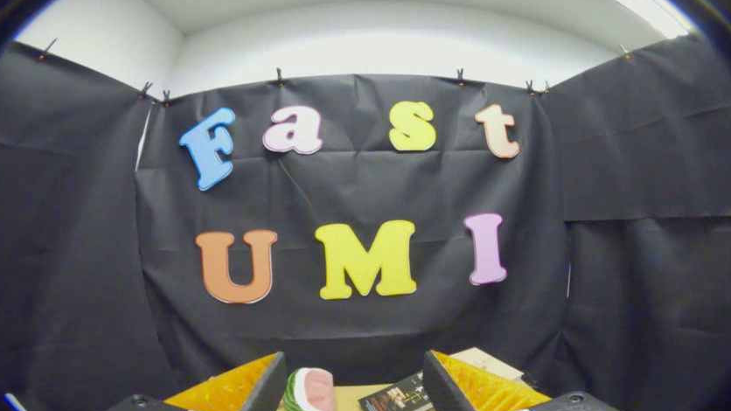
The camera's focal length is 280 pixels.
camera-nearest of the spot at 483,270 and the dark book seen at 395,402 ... the dark book seen at 395,402
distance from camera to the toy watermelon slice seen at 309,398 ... 57 cm
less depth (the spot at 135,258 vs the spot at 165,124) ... the spot at 135,258
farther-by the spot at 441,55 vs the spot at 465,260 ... 25 cm
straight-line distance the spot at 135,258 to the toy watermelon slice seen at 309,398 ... 94 cm
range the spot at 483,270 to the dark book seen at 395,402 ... 66 cm
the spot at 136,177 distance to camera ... 95 cm
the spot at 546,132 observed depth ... 116 cm
